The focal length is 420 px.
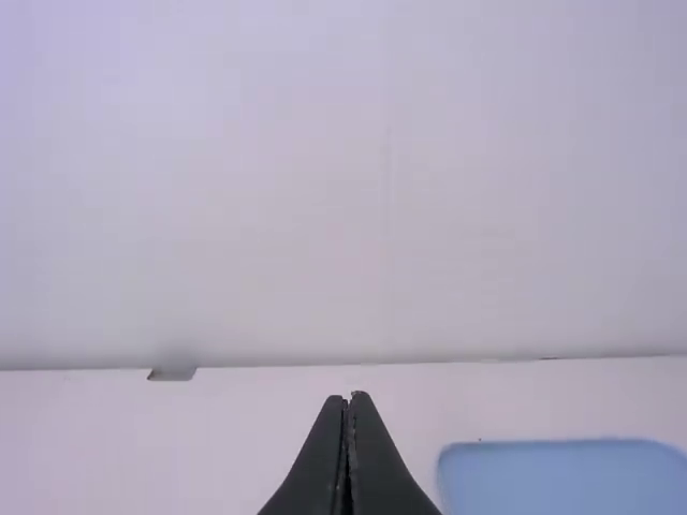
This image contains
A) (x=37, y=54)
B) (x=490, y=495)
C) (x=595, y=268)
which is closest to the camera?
(x=490, y=495)

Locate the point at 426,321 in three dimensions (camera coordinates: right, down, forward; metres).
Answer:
(0.125, 0.090, 0.644)

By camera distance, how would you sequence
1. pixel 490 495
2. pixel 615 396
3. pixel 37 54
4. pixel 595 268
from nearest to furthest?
pixel 490 495 < pixel 37 54 < pixel 615 396 < pixel 595 268

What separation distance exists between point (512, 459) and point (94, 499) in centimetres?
43.6

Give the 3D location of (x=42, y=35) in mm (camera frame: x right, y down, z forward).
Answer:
(-368, -276, 508)

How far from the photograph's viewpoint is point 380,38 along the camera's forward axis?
51.5cm

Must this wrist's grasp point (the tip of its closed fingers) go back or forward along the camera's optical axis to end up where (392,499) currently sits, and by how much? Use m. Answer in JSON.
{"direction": "back", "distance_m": 0.040}

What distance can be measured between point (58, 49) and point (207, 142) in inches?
8.08

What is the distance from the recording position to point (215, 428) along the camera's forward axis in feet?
1.680

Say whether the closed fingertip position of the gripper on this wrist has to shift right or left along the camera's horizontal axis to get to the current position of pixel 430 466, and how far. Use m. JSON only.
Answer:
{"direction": "right", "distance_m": 0.093}

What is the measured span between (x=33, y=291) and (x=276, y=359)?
37.3 centimetres

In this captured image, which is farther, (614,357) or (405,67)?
(614,357)

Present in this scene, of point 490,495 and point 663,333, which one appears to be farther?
point 663,333

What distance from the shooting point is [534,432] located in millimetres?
500

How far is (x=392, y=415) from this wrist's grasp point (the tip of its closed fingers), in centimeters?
47.0

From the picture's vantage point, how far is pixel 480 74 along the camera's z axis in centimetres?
53.0

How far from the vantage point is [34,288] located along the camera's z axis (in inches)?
24.20

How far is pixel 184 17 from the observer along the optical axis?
1.661ft

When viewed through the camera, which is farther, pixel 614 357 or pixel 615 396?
pixel 614 357

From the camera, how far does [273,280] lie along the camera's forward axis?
619mm

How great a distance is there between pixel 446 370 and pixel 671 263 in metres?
0.371

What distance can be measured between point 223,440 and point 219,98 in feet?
1.384

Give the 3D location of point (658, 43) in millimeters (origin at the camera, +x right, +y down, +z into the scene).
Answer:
(390, -272, 519)

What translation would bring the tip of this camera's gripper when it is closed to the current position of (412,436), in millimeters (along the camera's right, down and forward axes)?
(80, 172, 403)

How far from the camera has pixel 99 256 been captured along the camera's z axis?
0.601 metres

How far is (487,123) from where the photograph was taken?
1.801 ft

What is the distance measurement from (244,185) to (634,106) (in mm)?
525
